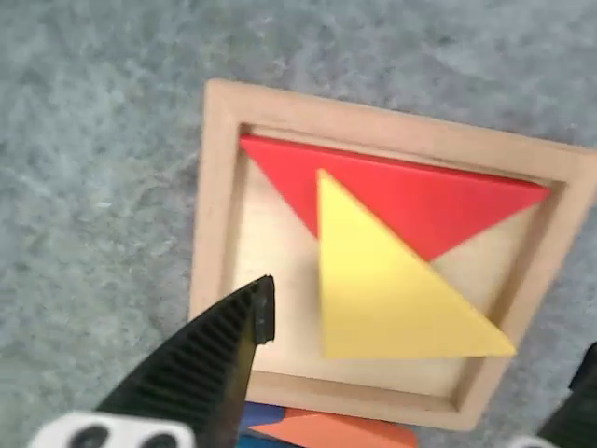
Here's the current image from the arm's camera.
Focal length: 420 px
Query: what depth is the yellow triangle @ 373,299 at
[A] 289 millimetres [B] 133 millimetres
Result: B
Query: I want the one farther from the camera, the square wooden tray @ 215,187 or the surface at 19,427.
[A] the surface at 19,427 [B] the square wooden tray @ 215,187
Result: A
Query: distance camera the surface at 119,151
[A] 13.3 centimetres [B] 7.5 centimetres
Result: A
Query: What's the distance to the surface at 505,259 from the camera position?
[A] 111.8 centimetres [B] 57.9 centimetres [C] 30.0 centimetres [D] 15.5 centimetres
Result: D
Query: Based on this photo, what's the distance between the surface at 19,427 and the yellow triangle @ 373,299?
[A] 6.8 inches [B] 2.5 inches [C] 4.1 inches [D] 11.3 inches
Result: A
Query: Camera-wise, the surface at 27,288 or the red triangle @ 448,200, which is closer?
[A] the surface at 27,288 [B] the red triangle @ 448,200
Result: B
